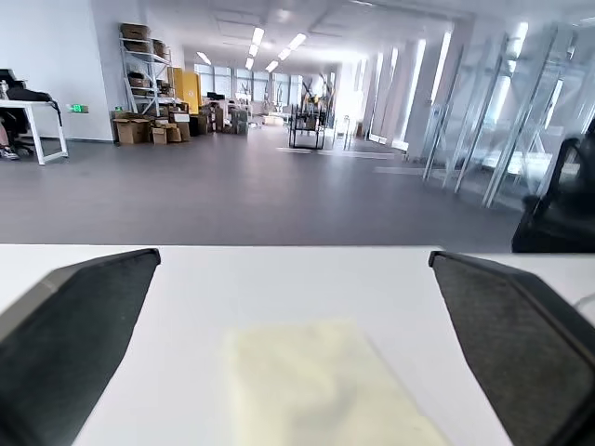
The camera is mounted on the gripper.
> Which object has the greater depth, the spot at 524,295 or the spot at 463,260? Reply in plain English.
Seen from the camera, of the spot at 524,295 and the spot at 463,260 the further one is the spot at 463,260.
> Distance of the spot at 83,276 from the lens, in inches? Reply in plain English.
The range from the camera to the spot at 83,276 is 2.5 inches.
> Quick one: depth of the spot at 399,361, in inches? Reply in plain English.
The range from the camera to the spot at 399,361 is 11.1 inches.
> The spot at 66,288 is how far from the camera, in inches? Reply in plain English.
The spot at 66,288 sits 2.3 inches from the camera.
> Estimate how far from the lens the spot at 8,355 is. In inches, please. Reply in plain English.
The estimated depth of the spot at 8,355 from the camera is 1.8 inches.
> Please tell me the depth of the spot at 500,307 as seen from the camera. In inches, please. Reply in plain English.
Seen from the camera, the spot at 500,307 lies at a depth of 2.5 inches.
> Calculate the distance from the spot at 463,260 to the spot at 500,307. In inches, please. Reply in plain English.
From the spot at 463,260 to the spot at 500,307 it is 0.8 inches.
